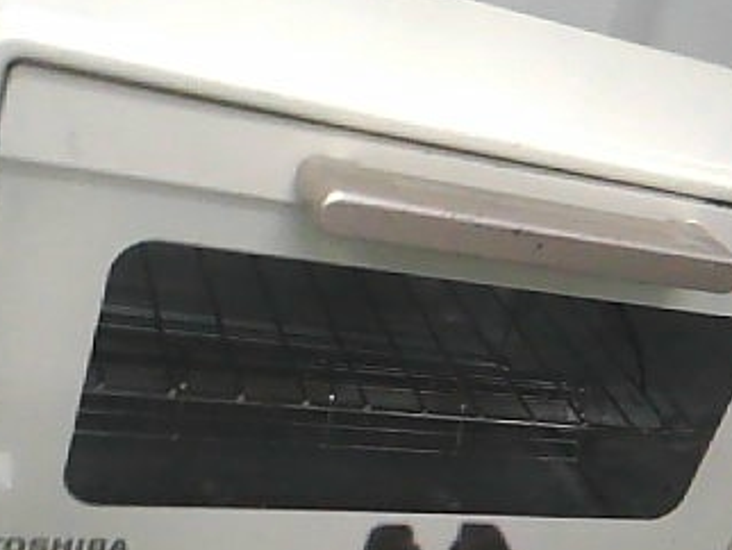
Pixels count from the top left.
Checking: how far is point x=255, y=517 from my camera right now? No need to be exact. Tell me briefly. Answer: 350 mm from the camera.
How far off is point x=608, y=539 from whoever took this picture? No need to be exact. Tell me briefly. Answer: Somewhere near 400 mm.
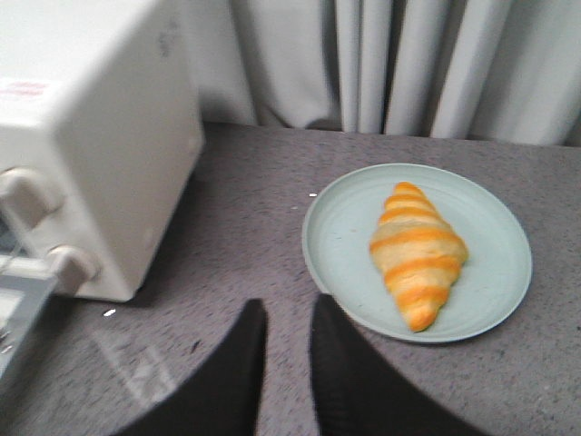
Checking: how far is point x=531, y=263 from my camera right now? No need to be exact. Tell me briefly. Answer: 379 mm from the camera.
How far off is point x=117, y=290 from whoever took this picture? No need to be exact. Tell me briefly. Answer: Somewhere near 358 mm.
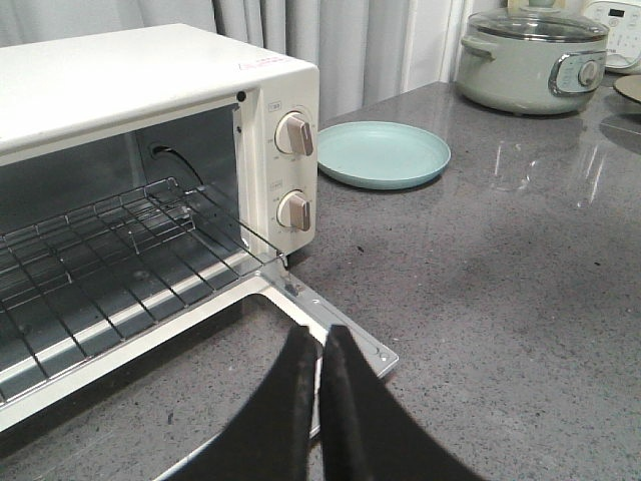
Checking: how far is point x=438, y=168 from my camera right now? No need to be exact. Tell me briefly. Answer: 649 mm from the camera.
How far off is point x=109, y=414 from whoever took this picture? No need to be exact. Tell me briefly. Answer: Somewhere near 355 mm.
